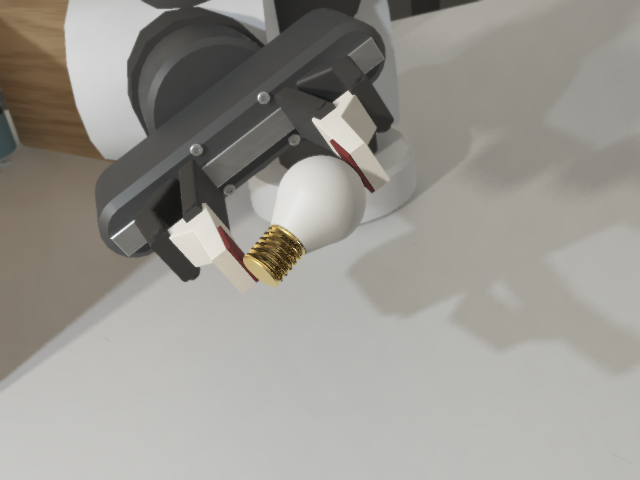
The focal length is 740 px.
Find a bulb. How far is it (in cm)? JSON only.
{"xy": [308, 216], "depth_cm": 22.0}
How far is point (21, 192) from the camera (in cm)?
68.5
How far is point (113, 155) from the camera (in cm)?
44.0
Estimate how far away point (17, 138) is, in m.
0.818
